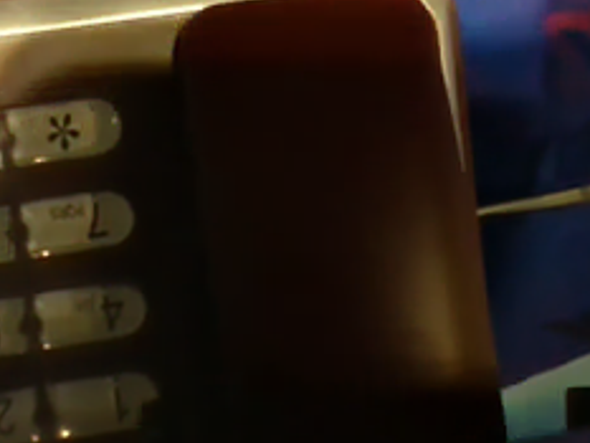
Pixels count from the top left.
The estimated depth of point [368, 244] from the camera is 21.8 centimeters.
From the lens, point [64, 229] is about 22.4 centimeters away.
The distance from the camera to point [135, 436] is 23.2 centimeters.
